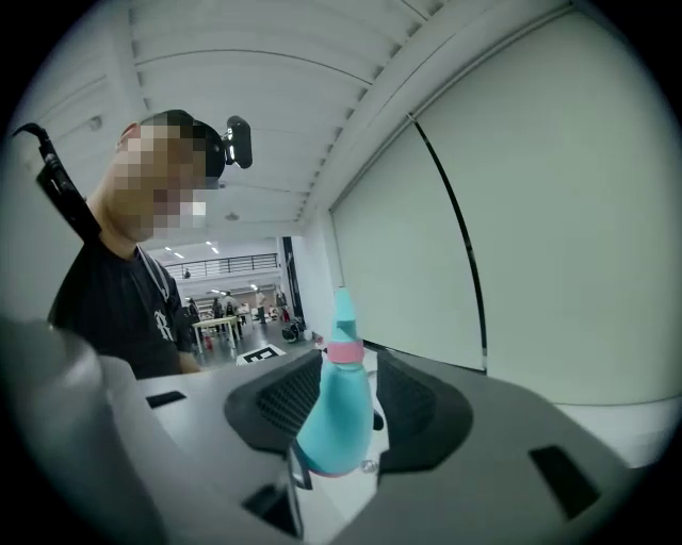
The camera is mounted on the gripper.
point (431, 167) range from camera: 1.00m
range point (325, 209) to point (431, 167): 1.84m
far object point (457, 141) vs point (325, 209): point (325, 209)
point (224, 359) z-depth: 2.66m
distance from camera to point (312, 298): 3.33m
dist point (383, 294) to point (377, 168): 1.34m
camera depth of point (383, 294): 1.70m
